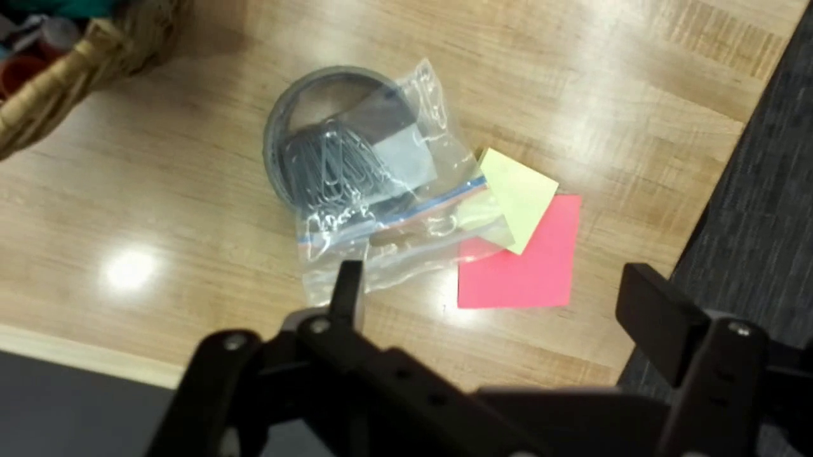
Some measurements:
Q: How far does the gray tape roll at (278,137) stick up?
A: Its top is 5.1 centimeters up.
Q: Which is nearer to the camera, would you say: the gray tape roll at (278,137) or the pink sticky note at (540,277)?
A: The gray tape roll, I think.
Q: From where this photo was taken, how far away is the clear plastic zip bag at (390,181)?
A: Maybe 24.0 centimeters.
